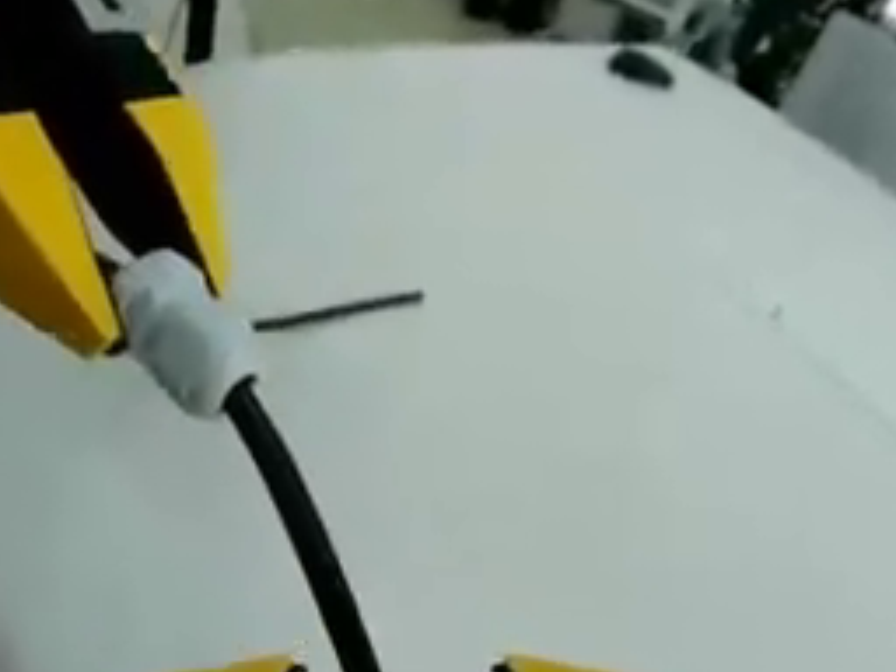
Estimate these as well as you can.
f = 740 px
Edge to edge, the gland at [169, 327] spans 1.7 centimeters.
